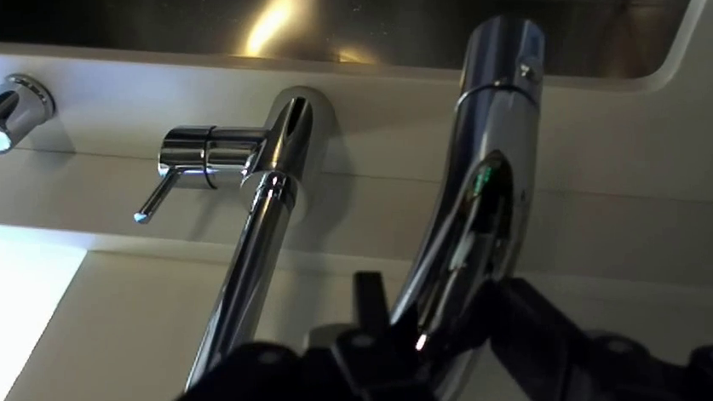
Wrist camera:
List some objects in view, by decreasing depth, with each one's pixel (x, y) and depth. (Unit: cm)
- chrome knob: [191, 157]; 47.2 cm
- chrome faucet: [274, 166]; 45.1 cm

